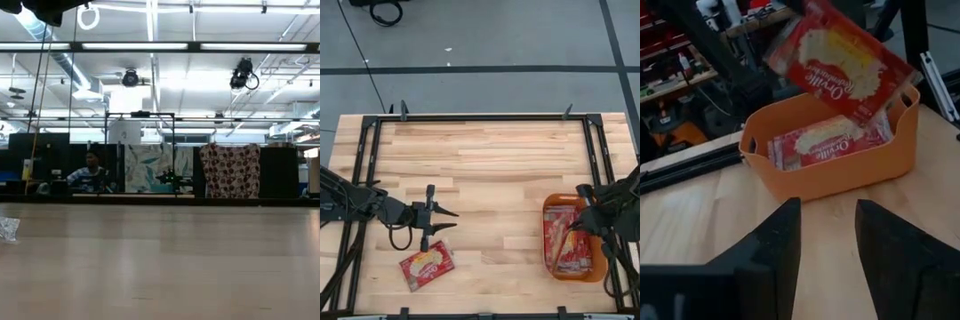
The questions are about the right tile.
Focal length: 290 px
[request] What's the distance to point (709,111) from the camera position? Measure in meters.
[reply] 3.177 meters
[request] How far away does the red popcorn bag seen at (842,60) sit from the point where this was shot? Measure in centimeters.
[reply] 34.8 centimeters
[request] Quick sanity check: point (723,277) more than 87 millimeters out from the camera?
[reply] no
